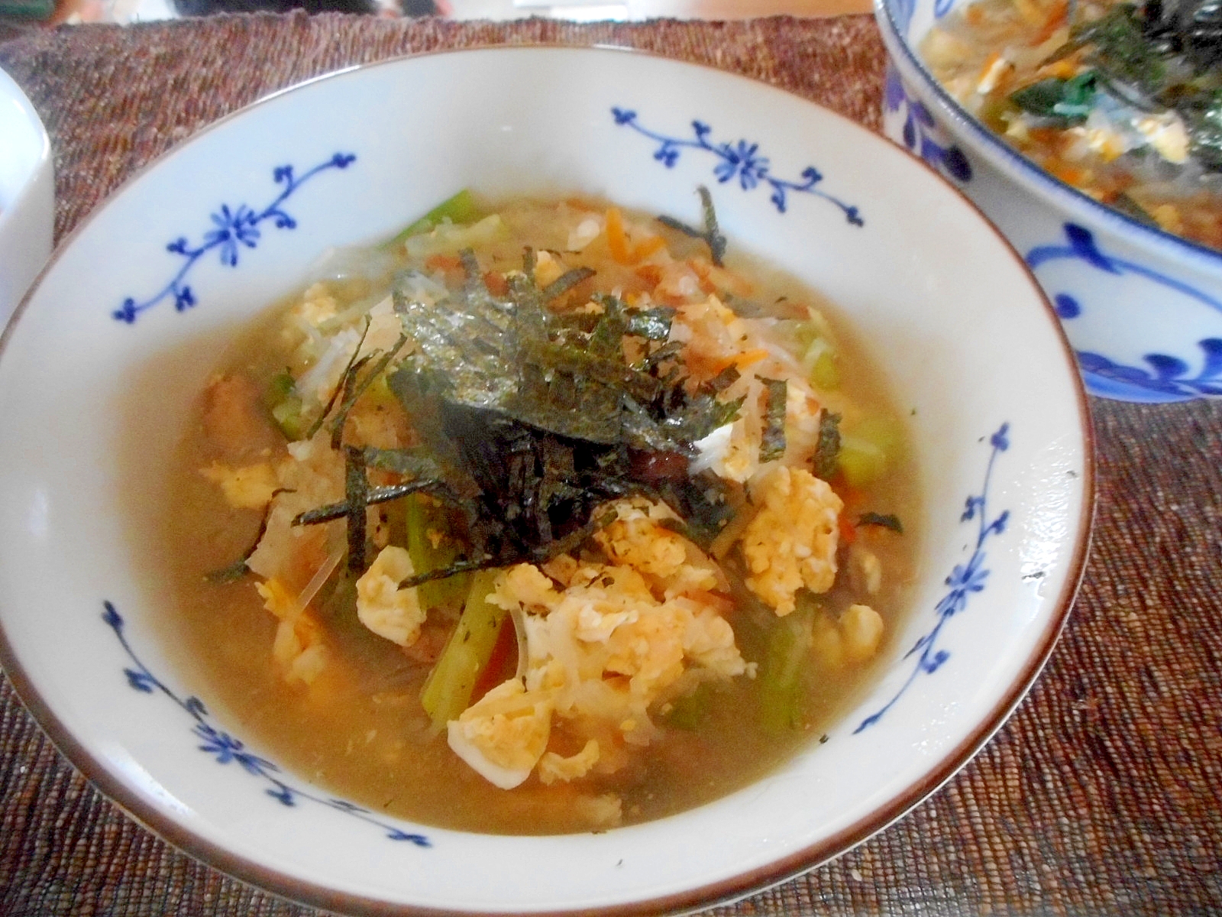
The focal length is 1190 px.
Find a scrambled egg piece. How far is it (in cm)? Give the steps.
Location: (614, 642)
Edges: (492, 601), (741, 674)
Span in pixels = sqrt((741 - 492)^2 + (674 - 601)^2) = 259 px
Physical span: about 4.6 cm
Distance = focal length * physical span / span in pixels = 1190 * 4.6 / 259 = 21.1 cm
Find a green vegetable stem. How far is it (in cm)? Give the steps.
Location: (463, 653)
Edges: (435, 727), (496, 571)
Span in pixels = sqrt((496 - 435)^2 + (727 - 571)^2) = 168 px
Physical span: about 3.1 cm
Distance = focal length * physical span / span in pixels = 1190 * 3.1 / 168 = 22.0 cm
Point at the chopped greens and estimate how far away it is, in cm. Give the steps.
Location: (1060, 98)
Edges: (1014, 103), (1094, 95)
Span in pixels = sqrt((1094 - 1014)^2 + (103 - 95)^2) = 80 px
Physical span: about 1.8 cm
Distance = focal length * physical span / span in pixels = 1190 * 1.8 / 80 = 26.8 cm
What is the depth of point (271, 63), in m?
0.35
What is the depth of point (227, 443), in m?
0.25
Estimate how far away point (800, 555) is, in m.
0.23
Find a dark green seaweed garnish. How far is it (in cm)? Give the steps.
Location: (533, 422)
Edges: (335, 429), (782, 407)
Span in pixels = sqrt((782 - 335)^2 + (429 - 407)^2) = 448 px
Physical span: about 8.5 cm
Distance = focal length * physical span / span in pixels = 1190 * 8.5 / 448 = 22.6 cm
